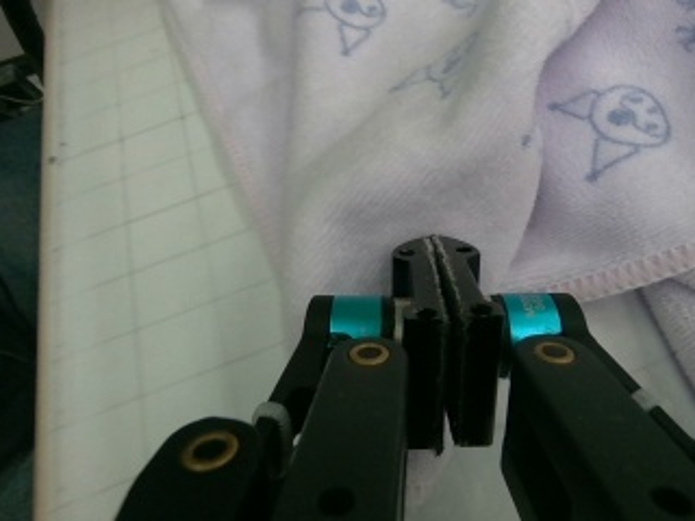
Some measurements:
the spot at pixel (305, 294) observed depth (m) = 0.115
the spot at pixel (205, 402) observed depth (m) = 0.120
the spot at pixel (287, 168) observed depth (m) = 0.144
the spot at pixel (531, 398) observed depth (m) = 0.065
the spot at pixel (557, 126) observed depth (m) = 0.138
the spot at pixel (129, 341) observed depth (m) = 0.133
